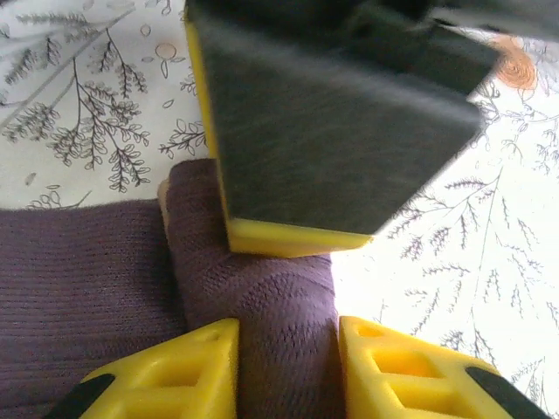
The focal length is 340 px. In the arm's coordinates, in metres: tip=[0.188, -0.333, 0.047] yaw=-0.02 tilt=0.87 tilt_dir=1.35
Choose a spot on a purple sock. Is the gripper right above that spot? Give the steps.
Purple sock: pixel (279, 297)
Spot straight below the gripper: (289, 334)
Error right in the image ≈ -0.005 m
Error up in the image ≈ 0.009 m
Image right, in the arm's axes = (cos(yaw), sin(yaw)) = (cos(-0.02), sin(-0.02)) = (1.000, -0.020)
Image up, in the arm's axes = (-sin(yaw), cos(yaw)) = (0.020, 1.000)
Move = error right * image right + error up * image up = -0.005 * (1.000, -0.020) + 0.009 * (0.020, 1.000) = (-0.005, 0.009) m
New position = tip + move = (0.188, -0.333) + (-0.005, 0.009) = (0.183, -0.324) m
Length of the move = sqrt((-0.005)^2 + 0.009^2) = 0.010 m
Lined up (within 0.02 m)? 0.010 < 0.02, so yes
